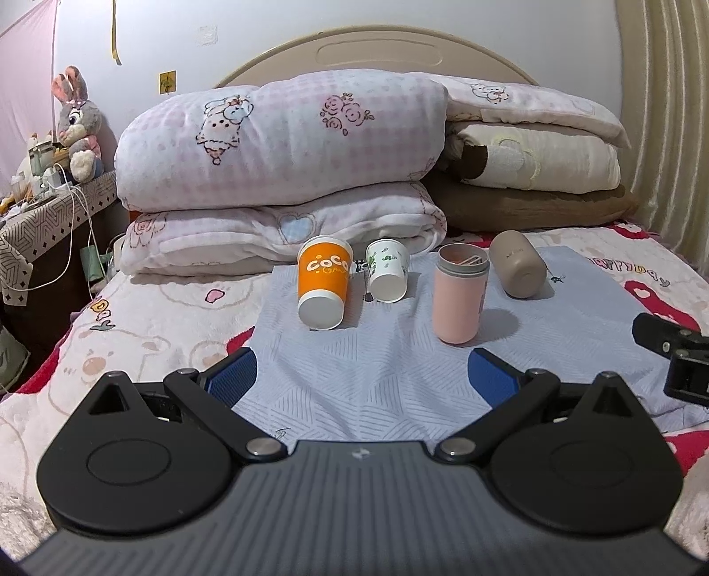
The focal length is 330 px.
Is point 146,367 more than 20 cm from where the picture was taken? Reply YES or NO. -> YES
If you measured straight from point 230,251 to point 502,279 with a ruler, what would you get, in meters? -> 0.45 m
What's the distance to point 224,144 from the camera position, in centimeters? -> 48 cm
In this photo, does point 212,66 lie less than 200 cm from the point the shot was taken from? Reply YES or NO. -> YES
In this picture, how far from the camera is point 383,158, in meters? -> 0.53 m
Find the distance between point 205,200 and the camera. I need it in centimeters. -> 51 cm
